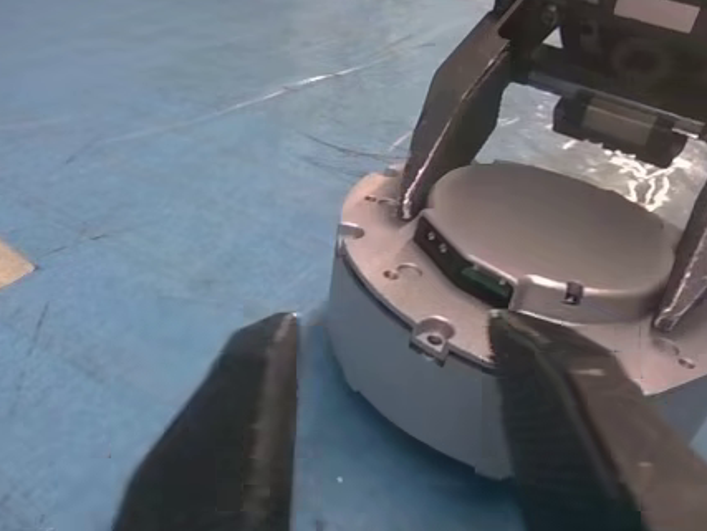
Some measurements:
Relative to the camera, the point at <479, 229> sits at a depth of 5.5 inches.
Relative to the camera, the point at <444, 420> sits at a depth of 5.0 inches.
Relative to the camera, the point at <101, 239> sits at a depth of 7.6 inches.
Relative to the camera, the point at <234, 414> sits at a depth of 2.8 inches.
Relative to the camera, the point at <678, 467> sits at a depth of 2.5 inches.
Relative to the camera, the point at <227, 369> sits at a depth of 3.1 inches.
